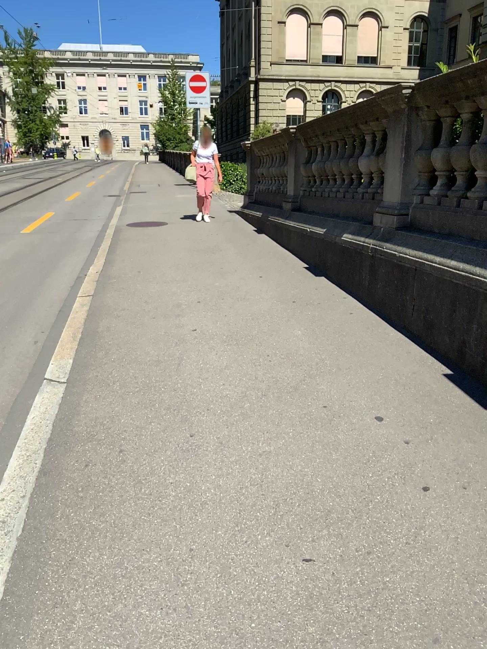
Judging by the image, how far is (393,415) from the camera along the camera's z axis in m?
2.76

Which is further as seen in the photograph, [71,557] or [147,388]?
[147,388]

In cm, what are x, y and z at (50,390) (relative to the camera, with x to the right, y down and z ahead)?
(-131, 46, 366)

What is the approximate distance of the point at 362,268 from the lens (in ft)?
15.5

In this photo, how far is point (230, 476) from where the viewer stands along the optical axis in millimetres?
2297

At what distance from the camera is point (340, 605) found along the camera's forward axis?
5.41ft

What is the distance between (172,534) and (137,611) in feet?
1.12

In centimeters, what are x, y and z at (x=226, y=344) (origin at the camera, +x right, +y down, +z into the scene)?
(-13, 15, 374)

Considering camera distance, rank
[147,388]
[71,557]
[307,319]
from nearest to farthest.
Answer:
[71,557]
[147,388]
[307,319]

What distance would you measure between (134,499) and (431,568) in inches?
44.4

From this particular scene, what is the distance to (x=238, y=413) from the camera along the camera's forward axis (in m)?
2.83

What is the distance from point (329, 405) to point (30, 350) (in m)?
2.31

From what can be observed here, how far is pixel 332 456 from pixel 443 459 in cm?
49

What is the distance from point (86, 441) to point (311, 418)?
3.67 feet

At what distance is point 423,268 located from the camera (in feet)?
12.0

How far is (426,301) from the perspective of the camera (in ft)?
11.9

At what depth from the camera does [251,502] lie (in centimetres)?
213

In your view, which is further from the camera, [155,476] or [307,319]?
[307,319]

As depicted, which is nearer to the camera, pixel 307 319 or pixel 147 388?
pixel 147 388

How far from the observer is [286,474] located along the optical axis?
231 cm

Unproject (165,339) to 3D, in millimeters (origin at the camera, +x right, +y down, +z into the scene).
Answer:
(-566, 122, 3848)

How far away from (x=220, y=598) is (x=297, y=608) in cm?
24

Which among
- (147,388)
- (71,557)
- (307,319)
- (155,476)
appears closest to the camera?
(71,557)
